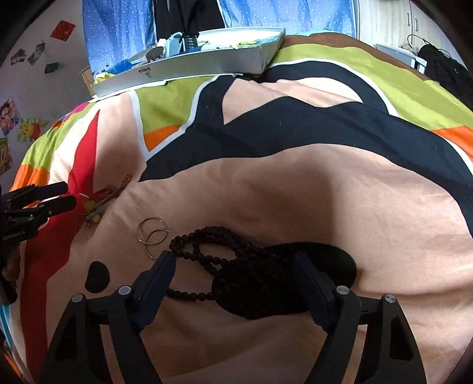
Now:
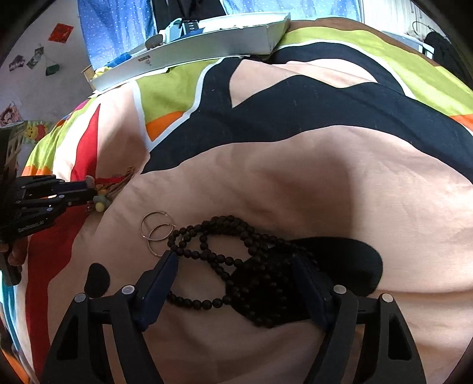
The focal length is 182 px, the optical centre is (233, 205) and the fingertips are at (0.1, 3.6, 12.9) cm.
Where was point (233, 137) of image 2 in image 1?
[223, 153]
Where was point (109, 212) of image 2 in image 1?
[108, 215]
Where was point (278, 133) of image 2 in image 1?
[263, 150]
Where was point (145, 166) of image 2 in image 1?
[141, 174]
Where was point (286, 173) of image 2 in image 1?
[269, 186]
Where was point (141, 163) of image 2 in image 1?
[138, 172]
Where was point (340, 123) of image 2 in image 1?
[320, 141]
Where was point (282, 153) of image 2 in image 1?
[267, 167]
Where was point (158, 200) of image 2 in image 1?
[154, 206]
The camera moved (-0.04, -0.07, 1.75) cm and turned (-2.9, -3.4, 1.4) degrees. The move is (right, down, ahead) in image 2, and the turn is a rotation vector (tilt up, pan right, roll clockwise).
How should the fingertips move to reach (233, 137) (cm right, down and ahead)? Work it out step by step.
In image 1: (223, 153)
Lens distortion: small
Without the rotation = (223, 153) rotated by (2.9, 3.4, -1.4) degrees = (232, 143)
Parallax in y = 143 - 137 = 6 px, too small to triangulate
Estimated depth ≈ 14.1 cm
Right of the camera ≈ 0.0 cm
Down from the camera ≈ -5.6 cm
From the fingertips = (right, down, depth) - fingertips = (0.0, -5.6, 14.1) - (0.1, 3.6, 12.9) = (-0.1, -9.2, 1.2) cm
Between the fingers? no
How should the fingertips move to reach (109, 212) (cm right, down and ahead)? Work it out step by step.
In image 1: (108, 215)
Lens distortion: too large to triangulate
Estimated depth ≈ 14.5 cm
Right of the camera ≈ -11.8 cm
Down from the camera ≈ 0.6 cm
From the fingertips = (right, down, depth) - fingertips = (-11.8, 0.6, 14.5) - (0.1, 3.6, 12.9) = (-11.9, -3.0, 1.6) cm
Between the fingers? no
